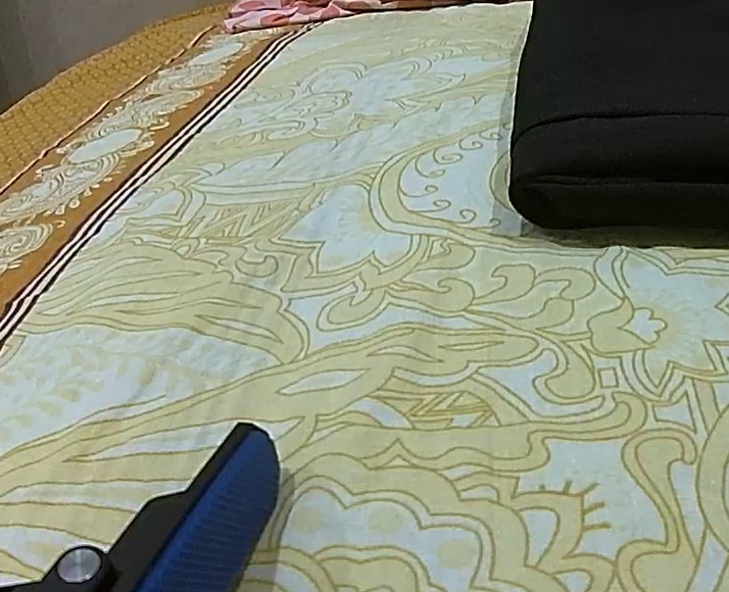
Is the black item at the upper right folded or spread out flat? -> Folded
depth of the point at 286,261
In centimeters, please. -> 19.0 centimeters
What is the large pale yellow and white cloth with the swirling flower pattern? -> A bedspread
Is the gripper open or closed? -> It can't be told for sure, because only one of its jaws is in view.
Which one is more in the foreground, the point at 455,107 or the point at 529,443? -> The point at 529,443
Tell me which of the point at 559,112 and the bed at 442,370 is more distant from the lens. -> The point at 559,112
